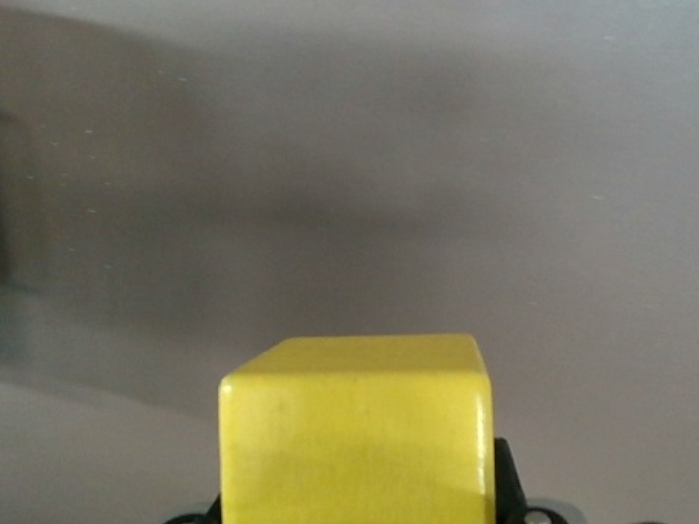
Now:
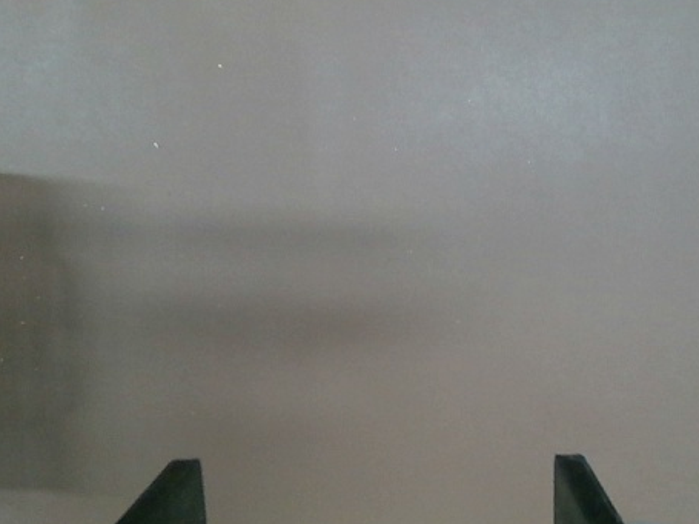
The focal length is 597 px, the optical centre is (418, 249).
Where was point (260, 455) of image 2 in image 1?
hidden
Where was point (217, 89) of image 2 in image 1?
out of view
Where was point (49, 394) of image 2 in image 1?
[123, 295]
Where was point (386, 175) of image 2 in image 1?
[585, 77]
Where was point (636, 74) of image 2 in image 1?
out of view
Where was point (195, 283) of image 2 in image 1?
[295, 194]
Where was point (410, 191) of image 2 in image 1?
[619, 106]
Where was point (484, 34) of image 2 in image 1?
out of view
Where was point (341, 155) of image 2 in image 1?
[520, 37]
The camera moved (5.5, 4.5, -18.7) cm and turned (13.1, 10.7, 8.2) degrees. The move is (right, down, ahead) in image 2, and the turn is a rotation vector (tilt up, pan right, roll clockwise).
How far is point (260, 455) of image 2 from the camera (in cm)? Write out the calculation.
Same point in image 1: hidden, so can't triangulate
Estimated depth ≈ 65.4 cm
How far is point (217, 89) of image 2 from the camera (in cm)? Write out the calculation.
Same point in image 1: out of view, so can't triangulate
Estimated depth ≈ 59.1 cm
